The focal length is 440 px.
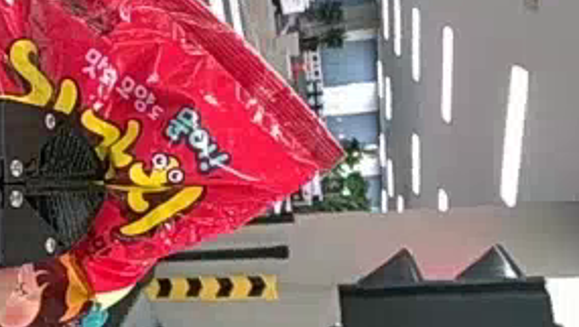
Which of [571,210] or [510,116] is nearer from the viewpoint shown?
[571,210]

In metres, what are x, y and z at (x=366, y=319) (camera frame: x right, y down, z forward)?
(0.281, 0.583, 1.649)

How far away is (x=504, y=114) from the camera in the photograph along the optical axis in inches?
167.31

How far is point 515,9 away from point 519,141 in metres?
1.081

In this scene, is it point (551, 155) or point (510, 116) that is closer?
point (551, 155)

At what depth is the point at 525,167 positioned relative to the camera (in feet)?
12.585

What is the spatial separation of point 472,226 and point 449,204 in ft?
12.510

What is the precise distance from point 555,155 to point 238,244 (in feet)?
7.610

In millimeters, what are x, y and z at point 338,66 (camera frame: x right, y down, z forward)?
(1429, -2962, 13815)

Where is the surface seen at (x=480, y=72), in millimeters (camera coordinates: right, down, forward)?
(1948, -939, 4818)

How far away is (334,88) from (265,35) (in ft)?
23.903

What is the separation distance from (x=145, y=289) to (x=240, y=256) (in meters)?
0.658

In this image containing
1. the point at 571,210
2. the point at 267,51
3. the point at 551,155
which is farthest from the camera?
the point at 267,51

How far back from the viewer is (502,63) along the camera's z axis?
4218mm

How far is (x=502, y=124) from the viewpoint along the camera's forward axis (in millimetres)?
4301

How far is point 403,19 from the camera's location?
941.8 cm

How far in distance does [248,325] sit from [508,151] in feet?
9.264

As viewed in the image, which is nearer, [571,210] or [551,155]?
[571,210]

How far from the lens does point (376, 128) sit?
14.196 metres

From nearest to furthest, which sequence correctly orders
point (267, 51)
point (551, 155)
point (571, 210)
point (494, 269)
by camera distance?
point (494, 269) < point (571, 210) < point (551, 155) < point (267, 51)

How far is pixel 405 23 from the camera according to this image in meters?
9.350

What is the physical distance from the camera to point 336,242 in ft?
9.248

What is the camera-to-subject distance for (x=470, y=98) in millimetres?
5242
